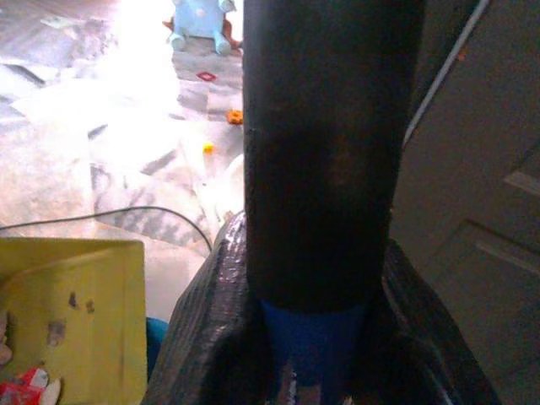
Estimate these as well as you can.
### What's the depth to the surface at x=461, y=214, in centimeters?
45.7 cm

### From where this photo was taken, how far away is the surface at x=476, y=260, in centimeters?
48.8 cm

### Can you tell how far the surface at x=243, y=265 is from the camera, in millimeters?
66 mm

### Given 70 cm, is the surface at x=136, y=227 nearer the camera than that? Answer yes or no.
no

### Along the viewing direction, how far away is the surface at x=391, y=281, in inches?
2.5 in

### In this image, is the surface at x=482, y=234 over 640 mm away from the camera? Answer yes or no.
no

